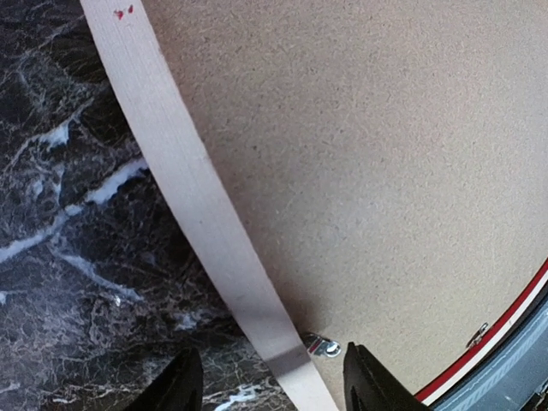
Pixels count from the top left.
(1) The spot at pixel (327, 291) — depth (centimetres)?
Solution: 10.7 centimetres.
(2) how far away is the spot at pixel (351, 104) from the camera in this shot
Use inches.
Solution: 3.6 inches.
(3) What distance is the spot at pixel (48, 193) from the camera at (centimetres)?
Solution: 8.1 centimetres.
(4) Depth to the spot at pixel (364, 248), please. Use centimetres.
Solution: 10.7 centimetres.
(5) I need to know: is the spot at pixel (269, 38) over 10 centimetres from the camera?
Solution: No.
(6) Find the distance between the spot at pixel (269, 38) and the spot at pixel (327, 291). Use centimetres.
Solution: 9.1 centimetres.
